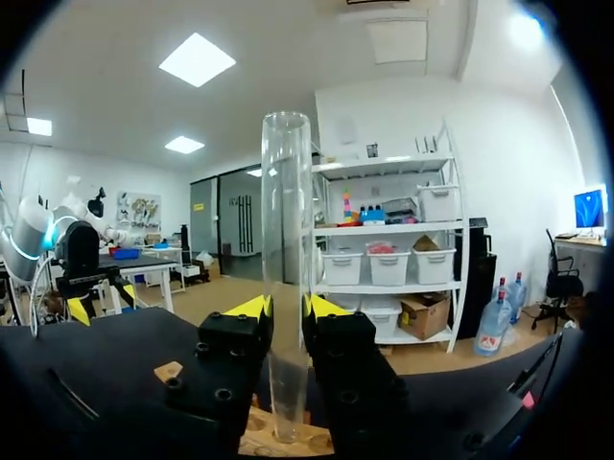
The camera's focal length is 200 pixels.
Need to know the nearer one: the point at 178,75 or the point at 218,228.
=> the point at 178,75
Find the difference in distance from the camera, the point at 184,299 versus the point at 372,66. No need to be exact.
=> about 1.0 m
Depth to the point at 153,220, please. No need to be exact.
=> about 4.2 m
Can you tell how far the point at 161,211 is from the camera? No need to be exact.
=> about 4.4 m
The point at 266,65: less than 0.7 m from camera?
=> no
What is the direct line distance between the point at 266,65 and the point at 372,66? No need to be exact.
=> about 1.1 m
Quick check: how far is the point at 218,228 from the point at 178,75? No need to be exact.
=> about 3.3 m
